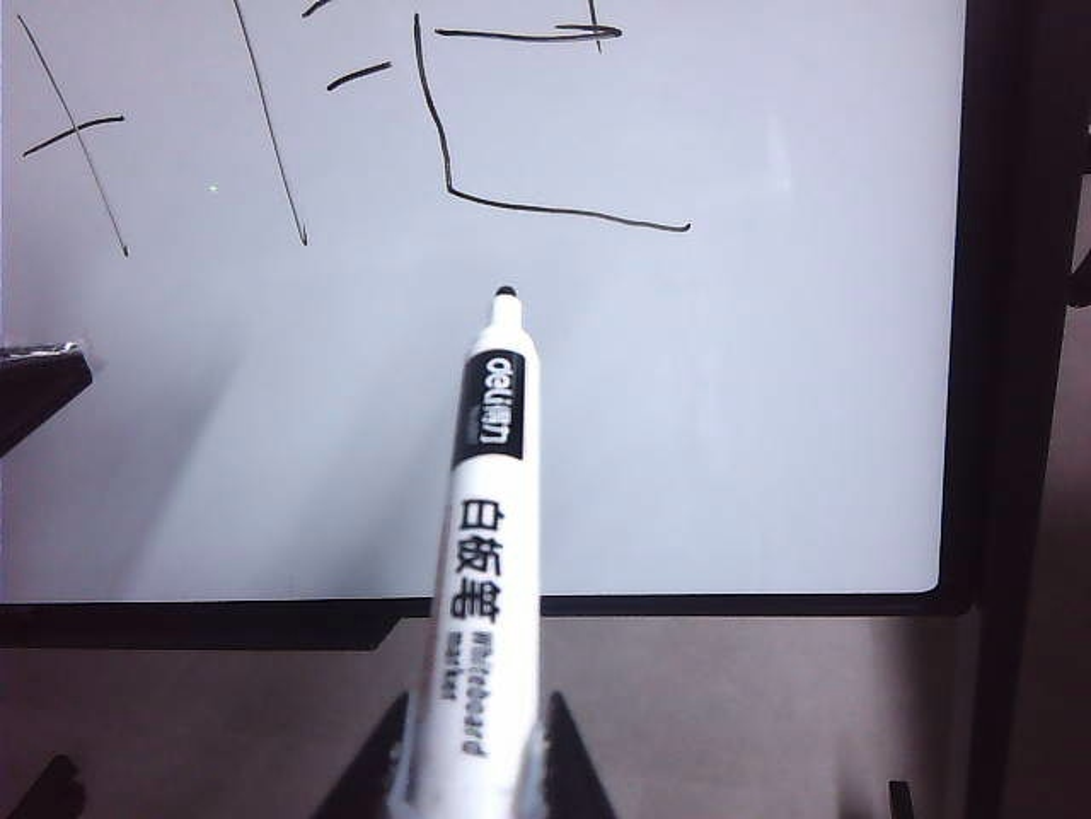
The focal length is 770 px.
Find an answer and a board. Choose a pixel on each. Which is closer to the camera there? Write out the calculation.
Answer: pixel (529, 121), depth ≈ 31.1 cm
Board: pixel (718, 427), depth ≈ 37.5 cm
Depths: 31.1 < 37.5
Closer to the camera: answer
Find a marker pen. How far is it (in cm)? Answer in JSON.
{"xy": [484, 562], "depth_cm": 10.4}
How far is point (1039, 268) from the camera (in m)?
0.292
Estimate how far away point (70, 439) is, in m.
0.456
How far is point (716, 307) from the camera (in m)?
0.341
